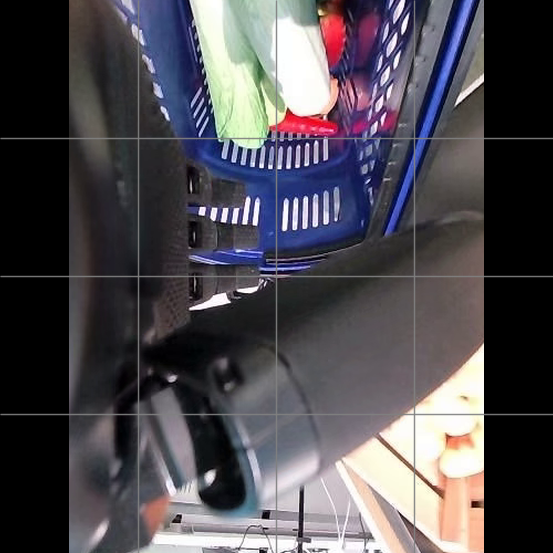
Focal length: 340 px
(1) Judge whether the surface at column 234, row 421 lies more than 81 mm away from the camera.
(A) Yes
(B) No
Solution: B
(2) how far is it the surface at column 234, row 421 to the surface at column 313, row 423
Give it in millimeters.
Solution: 13 mm
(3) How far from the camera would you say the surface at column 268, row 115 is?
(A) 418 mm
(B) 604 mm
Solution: A
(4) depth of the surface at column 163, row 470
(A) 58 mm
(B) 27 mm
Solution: A
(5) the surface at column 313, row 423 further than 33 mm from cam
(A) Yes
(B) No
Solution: A
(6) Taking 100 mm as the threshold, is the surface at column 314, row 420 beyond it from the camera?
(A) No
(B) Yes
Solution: A
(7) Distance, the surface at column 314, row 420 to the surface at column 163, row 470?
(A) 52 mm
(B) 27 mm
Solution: B
